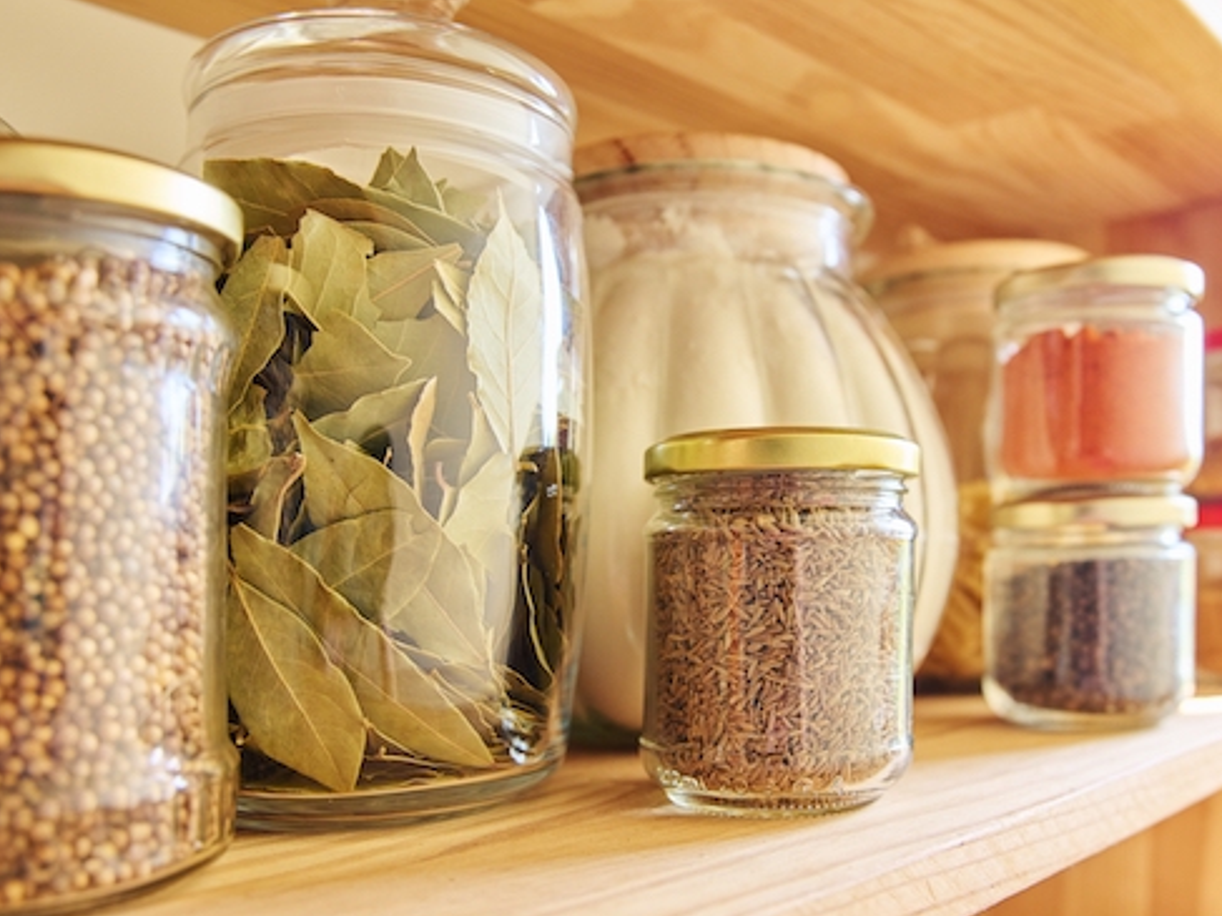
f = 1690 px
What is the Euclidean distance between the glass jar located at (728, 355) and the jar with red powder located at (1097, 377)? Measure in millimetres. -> ~139 millimetres.
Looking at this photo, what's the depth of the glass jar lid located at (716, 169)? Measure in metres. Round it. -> ~0.51 metres.
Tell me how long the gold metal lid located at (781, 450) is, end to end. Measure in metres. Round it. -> ~0.07 metres.
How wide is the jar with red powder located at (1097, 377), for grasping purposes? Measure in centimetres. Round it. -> ~7 centimetres.
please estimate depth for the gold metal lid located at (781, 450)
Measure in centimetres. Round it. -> ~40 centimetres.
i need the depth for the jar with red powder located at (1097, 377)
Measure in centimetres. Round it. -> ~56 centimetres.
